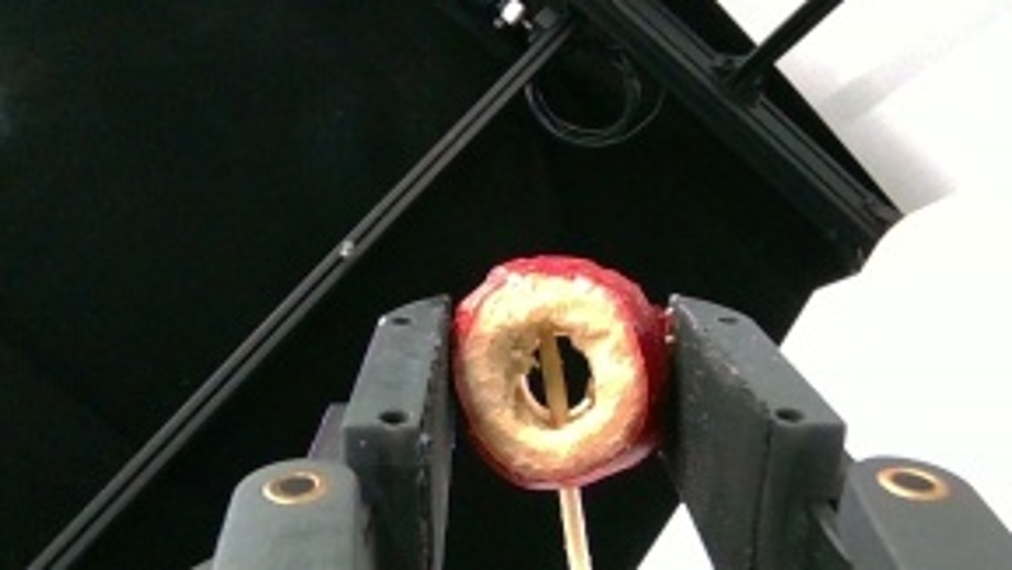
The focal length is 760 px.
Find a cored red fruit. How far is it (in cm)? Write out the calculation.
Location: (555, 295)
Edges: (456, 372), (663, 372)
Span in the image = 663 - 456 = 207 px
Physical span: about 2.7 cm
Depth = focal length * physical span / span in the image = 760 * 2.7 / 207 = 9.9 cm
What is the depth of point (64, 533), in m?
1.07
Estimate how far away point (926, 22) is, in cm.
142.5
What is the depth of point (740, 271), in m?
1.53
